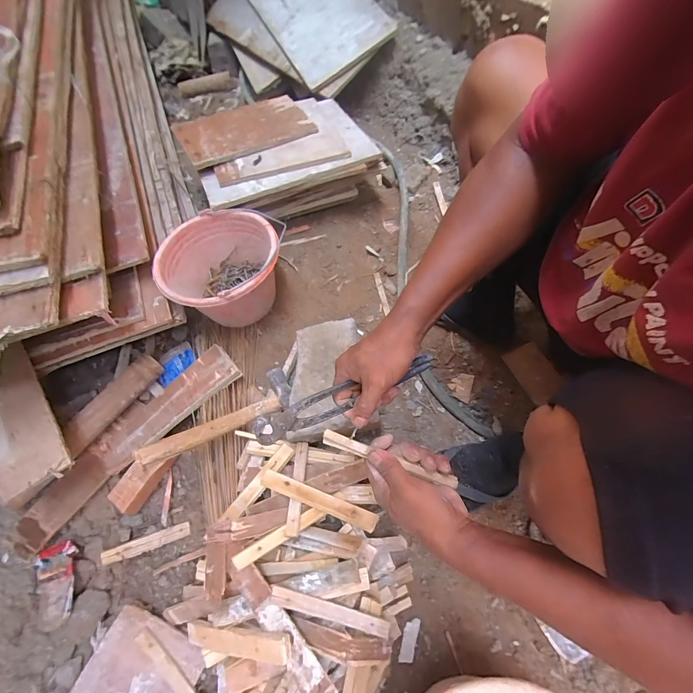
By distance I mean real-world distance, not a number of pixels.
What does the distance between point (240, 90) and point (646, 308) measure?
5.292 feet

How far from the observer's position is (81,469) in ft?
2.222

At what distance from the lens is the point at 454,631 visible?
51.4 cm

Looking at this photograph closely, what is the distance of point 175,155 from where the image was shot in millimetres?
1091

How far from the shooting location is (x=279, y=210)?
85.2cm

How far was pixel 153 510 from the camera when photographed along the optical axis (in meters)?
0.662

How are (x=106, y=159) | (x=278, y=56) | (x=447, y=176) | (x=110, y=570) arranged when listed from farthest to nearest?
(x=278, y=56) > (x=447, y=176) > (x=106, y=159) > (x=110, y=570)

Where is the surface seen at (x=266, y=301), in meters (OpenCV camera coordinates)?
(-0.173, -0.098, 0.736)

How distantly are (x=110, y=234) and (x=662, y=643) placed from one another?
3.051 feet

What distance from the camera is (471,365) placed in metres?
0.747

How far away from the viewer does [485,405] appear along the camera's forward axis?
0.700m

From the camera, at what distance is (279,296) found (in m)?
0.841

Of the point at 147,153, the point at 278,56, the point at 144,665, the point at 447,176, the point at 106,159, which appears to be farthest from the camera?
the point at 278,56

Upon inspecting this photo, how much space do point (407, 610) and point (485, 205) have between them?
23.03 inches

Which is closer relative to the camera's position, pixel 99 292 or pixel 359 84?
pixel 99 292

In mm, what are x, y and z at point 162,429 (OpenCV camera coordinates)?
(-362, 164, 668)

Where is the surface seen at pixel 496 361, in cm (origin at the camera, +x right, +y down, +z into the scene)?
(32.7, 3.3, 73.8)

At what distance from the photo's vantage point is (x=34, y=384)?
0.612 meters

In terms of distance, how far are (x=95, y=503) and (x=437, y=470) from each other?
68.4cm

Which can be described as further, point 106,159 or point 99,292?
point 106,159

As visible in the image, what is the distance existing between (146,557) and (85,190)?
27.15 inches

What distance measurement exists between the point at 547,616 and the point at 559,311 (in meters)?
0.278

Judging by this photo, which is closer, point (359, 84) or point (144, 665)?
point (144, 665)
